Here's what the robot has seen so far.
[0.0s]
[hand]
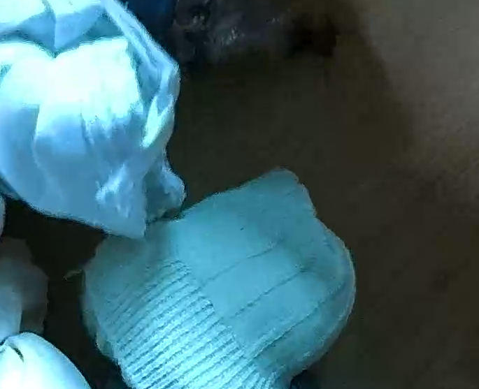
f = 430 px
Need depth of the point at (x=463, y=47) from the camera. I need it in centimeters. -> Roughly 18.8 cm.
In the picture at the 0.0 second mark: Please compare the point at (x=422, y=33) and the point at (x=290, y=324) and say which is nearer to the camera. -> The point at (x=290, y=324).
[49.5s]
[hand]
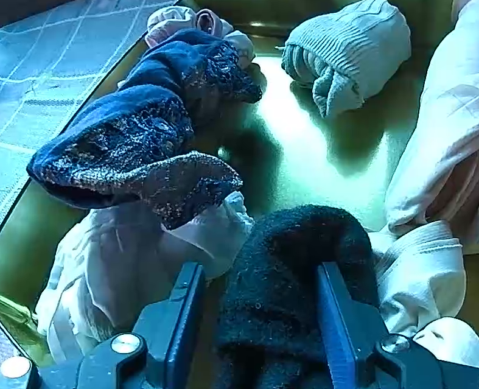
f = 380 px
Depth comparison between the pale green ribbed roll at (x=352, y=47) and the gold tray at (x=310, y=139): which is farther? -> The gold tray.
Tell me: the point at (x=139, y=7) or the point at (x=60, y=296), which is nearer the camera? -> The point at (x=60, y=296).
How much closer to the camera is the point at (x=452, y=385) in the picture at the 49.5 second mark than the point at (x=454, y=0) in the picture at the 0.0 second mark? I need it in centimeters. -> 12.7 cm.
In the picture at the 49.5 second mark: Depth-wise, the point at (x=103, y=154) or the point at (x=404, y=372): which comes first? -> The point at (x=404, y=372).
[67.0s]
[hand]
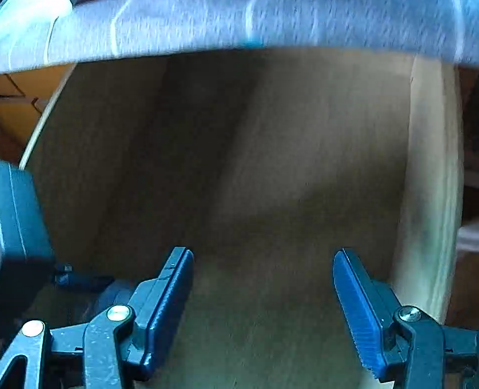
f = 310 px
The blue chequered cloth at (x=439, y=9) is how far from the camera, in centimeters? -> Roughly 10.5 cm.
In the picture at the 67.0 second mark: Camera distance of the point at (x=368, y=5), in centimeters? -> Roughly 12.0 cm.
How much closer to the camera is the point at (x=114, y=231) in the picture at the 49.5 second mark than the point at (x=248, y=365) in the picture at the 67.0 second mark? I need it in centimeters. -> 12.6 cm.
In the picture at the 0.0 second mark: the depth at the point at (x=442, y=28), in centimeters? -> Roughly 19.0 cm.
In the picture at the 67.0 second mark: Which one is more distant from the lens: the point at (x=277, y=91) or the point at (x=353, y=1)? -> The point at (x=277, y=91).
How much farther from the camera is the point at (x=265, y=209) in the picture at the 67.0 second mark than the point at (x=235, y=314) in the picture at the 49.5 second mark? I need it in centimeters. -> 21.7 cm.
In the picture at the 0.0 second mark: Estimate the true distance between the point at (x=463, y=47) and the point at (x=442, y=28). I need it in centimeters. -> Roughly 1.4 cm.
